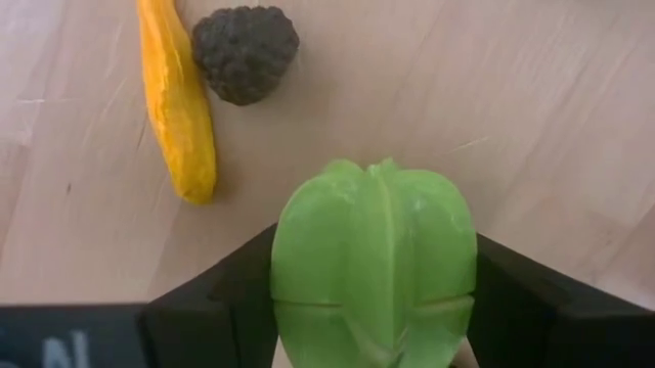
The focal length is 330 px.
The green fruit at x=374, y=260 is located 3.7 cm from the end effector's fingertips.
